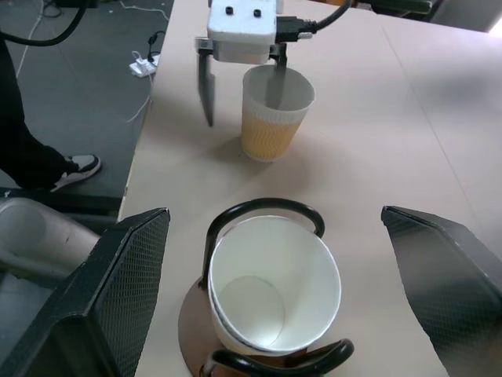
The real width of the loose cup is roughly 6 centimetres.
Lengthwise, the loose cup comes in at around 10 centimetres.
